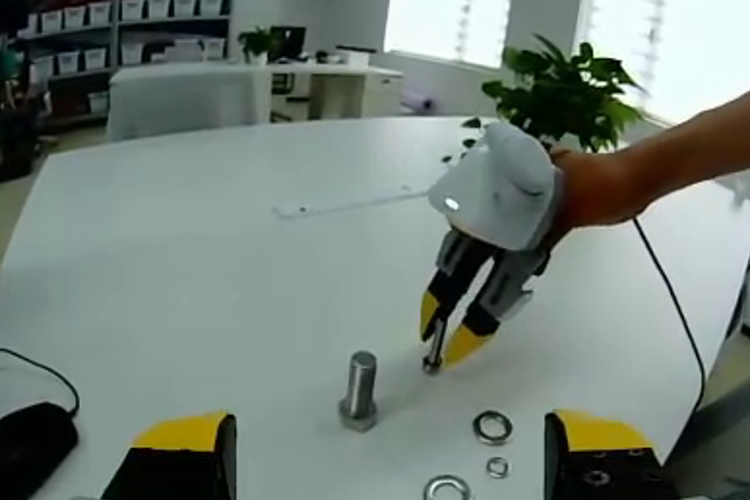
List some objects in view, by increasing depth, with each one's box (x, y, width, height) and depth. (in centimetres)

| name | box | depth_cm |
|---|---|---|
| silver metal bolt | [339, 351, 39, 81] | 29.9 |
| green potted plant | [481, 35, 160, 116] | 89.0 |
| white office chair | [107, 72, 160, 69] | 97.5 |
| green potted plant | [238, 27, 41, 39] | 305.0 |
| white storage bin | [56, 50, 23, 26] | 327.2 |
| white storage bin | [89, 0, 23, 27] | 327.2 |
| white storage bin | [120, 43, 23, 23] | 373.6 |

